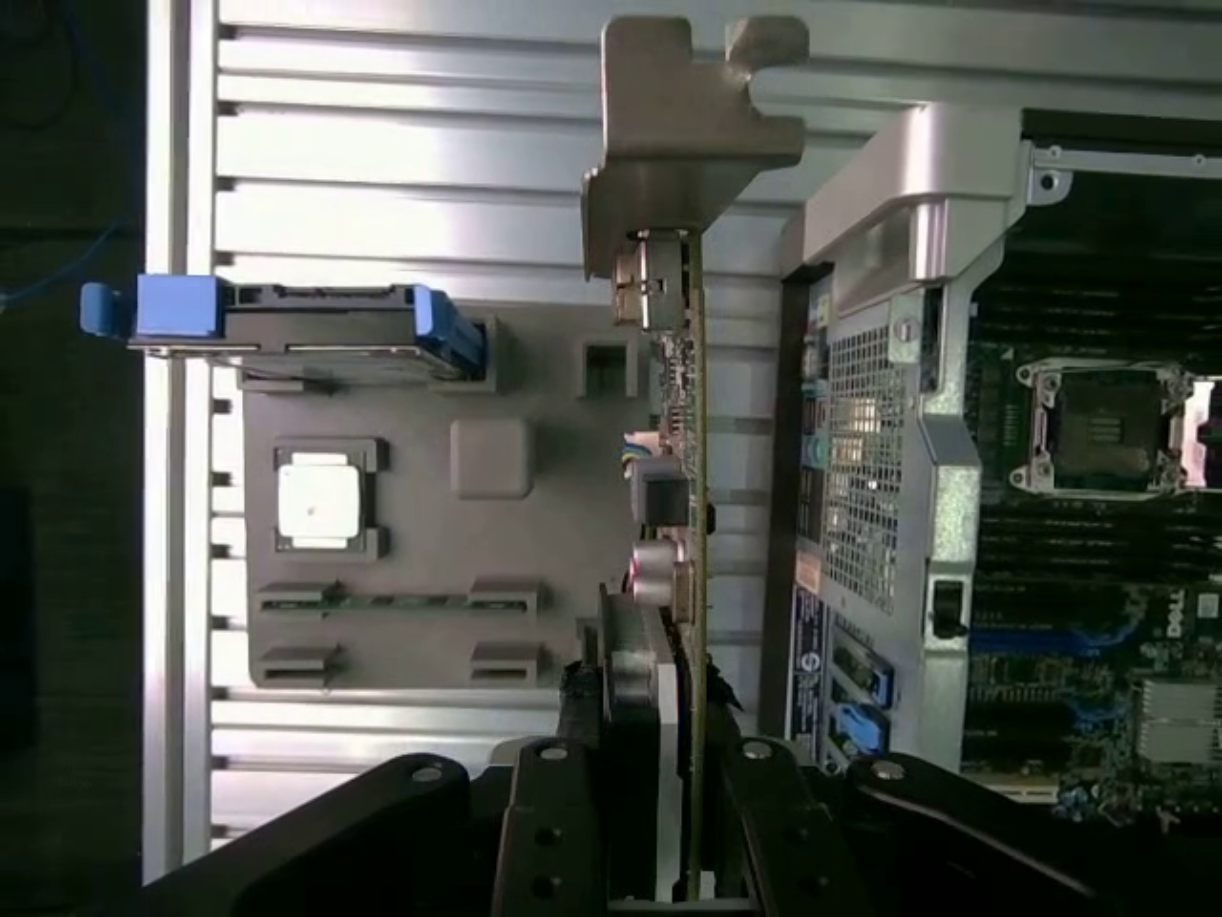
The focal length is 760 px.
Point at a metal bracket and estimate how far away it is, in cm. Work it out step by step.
Location: (690, 142)
Edges: (604, 147), (802, 147)
Span in pixels = 802 − 604 = 198 px
True span ≈ 2.7 cm
Depth = focal length × true span / span in pixels = 760 × 2.7 / 198 = 10.4 cm
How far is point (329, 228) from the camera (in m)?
0.406
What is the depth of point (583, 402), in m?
0.408
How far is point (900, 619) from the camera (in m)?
0.271
